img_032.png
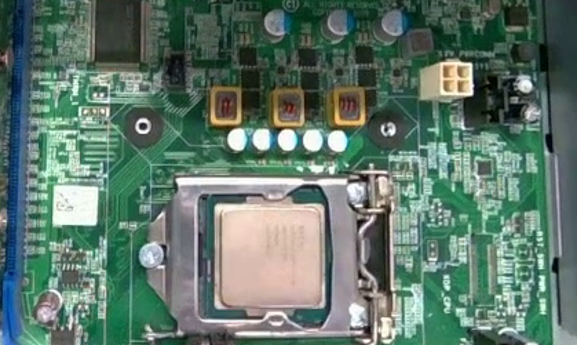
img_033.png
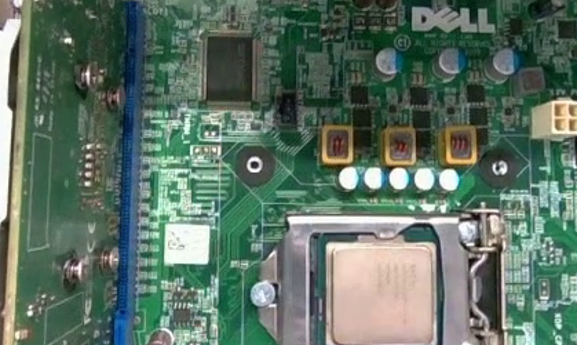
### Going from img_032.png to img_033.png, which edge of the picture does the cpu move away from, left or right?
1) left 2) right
1) left

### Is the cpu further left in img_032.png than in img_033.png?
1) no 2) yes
2) yes

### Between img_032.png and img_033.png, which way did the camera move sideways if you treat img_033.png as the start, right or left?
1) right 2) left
1) right

